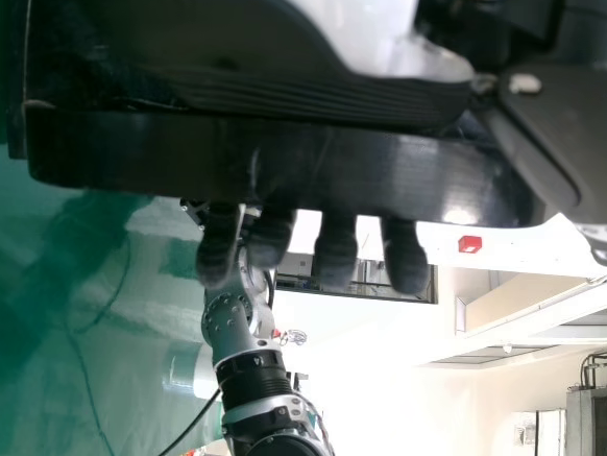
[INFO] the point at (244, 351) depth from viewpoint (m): 0.25
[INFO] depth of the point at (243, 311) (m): 0.27
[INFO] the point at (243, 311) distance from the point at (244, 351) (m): 0.03
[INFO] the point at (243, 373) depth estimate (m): 0.25
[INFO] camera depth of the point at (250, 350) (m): 0.25
